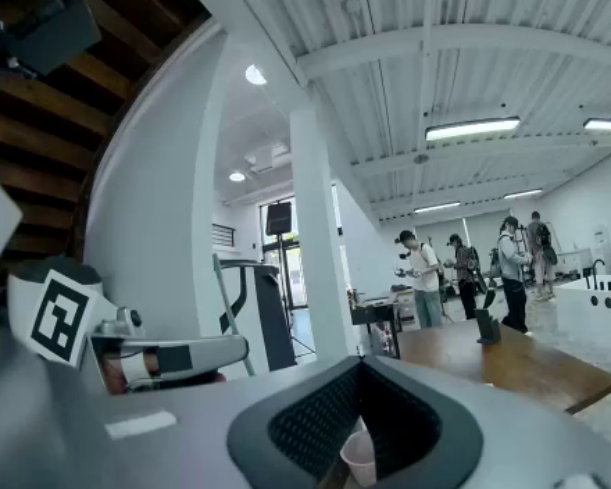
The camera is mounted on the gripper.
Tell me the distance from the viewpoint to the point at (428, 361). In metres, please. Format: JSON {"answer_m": 0.68}
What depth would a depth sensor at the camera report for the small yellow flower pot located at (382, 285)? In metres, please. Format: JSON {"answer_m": null}
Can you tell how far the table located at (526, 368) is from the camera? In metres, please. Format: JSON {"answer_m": 0.36}
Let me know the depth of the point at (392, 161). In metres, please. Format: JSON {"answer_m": 2.84}
